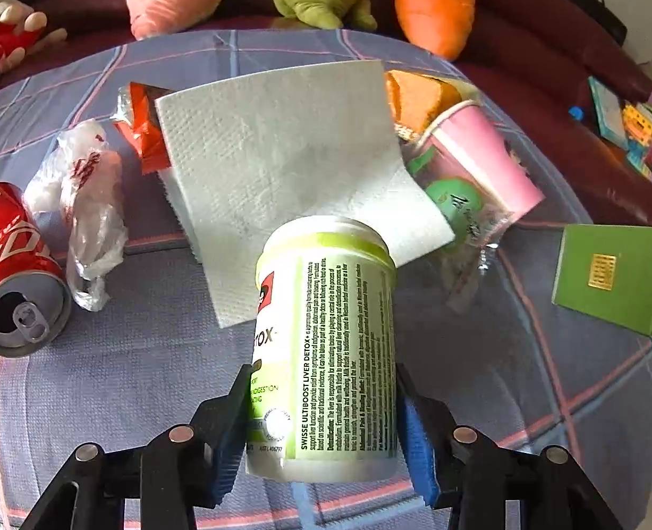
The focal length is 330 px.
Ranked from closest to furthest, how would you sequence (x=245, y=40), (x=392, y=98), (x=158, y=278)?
(x=158, y=278) < (x=392, y=98) < (x=245, y=40)

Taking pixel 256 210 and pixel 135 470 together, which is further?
pixel 256 210

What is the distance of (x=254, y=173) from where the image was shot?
153 mm

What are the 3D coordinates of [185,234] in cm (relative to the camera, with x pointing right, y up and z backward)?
(-8.1, 1.9, -17.6)

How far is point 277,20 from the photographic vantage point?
613 mm

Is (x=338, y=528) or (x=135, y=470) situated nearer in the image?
(x=135, y=470)

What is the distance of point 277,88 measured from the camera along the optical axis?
0.135 m

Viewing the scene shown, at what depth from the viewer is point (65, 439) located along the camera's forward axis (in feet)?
0.328

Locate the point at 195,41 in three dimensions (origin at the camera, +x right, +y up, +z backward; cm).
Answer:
(-17.7, 31.6, -35.1)

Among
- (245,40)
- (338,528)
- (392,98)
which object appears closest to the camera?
(338,528)

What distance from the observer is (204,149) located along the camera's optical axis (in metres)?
0.134

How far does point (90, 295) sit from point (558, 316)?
288 mm

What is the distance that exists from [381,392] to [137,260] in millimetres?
146

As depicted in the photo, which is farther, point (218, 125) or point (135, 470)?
point (218, 125)

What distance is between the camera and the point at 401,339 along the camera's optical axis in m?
0.164

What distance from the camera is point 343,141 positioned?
17.0cm

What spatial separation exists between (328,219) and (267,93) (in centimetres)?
7.0

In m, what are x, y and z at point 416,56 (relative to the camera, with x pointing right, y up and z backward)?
(0.147, 0.344, -0.443)

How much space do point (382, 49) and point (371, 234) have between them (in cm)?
45.3

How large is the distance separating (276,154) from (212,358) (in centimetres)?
10.2

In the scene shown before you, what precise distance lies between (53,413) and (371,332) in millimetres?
154

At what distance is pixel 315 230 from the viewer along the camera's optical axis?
11.2cm

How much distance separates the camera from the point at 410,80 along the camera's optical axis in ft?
0.790
